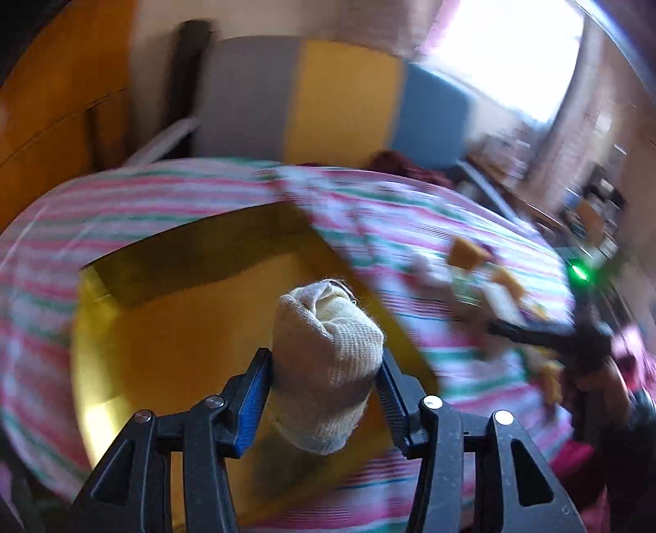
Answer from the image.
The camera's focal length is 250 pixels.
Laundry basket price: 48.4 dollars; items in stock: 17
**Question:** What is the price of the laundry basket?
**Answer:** The laundry basket costs 48.4 dollars.

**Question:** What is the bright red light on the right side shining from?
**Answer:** The light is green, not red; it's on the dark device at the right.

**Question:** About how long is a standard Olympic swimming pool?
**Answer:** 50 metres

**Question:** How far does the open box at 172,328 lie from the point of view of this shot?
**Answer:** 22.2 centimetres

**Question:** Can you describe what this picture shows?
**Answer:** A black two-jawed gripper is at a rolled cream knitted item above a shiny gold box on striped fabric, with more objects and another gripper blurred in the background.

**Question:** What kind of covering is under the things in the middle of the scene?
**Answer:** A striped, multicoloured cloth

